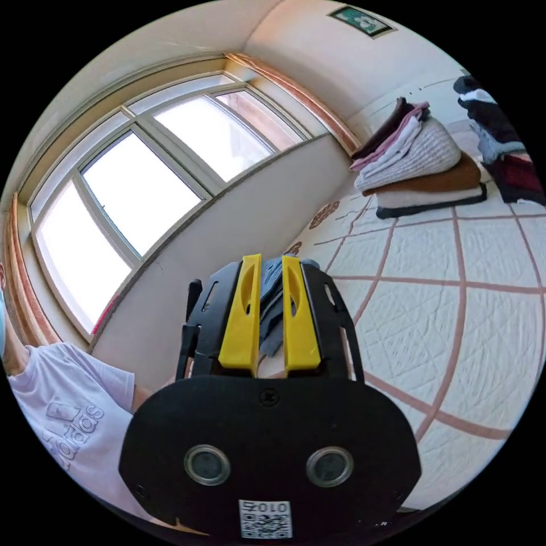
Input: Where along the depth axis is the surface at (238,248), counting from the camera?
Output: 1010 mm
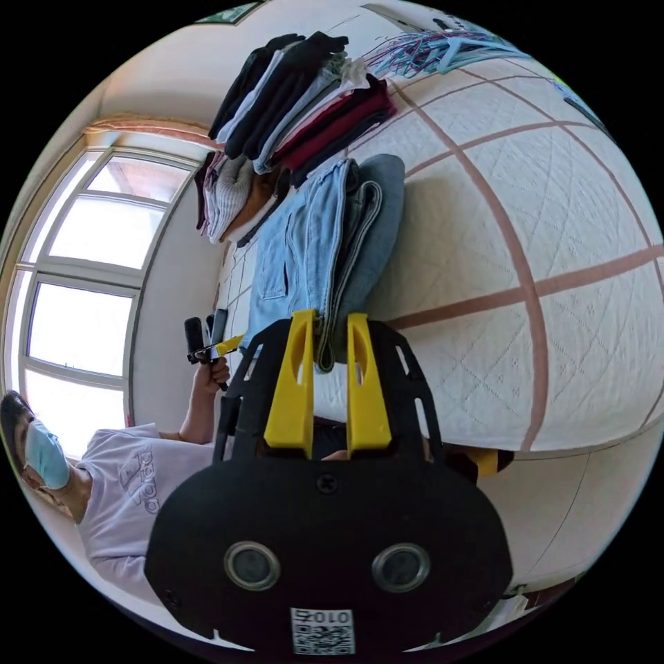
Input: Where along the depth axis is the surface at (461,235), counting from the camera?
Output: 153 mm
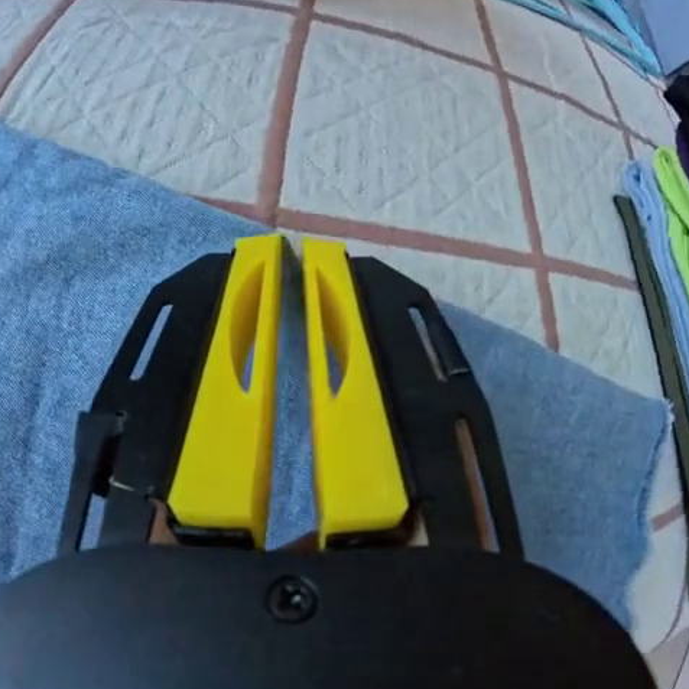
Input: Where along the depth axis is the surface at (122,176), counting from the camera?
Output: 170 mm
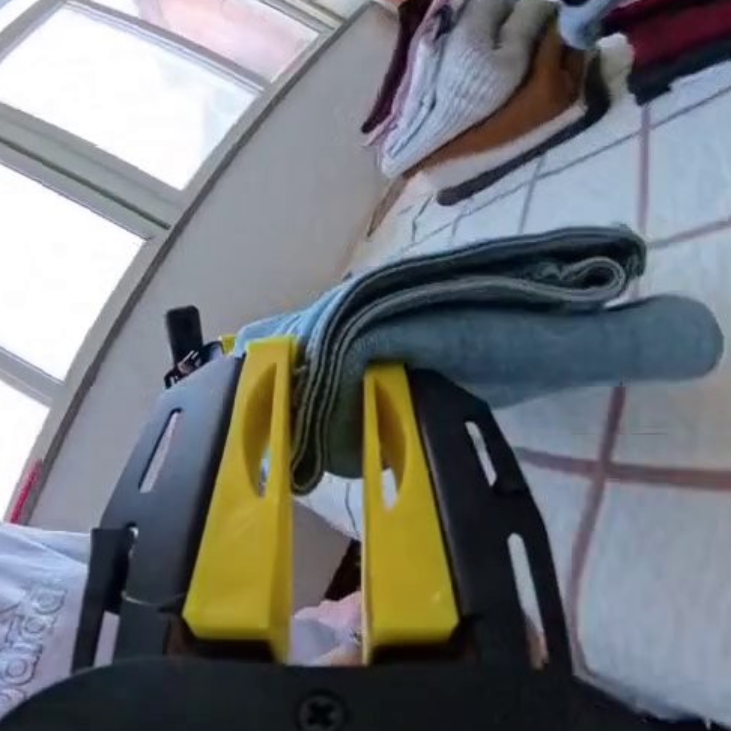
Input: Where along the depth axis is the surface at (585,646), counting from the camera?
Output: 230 mm
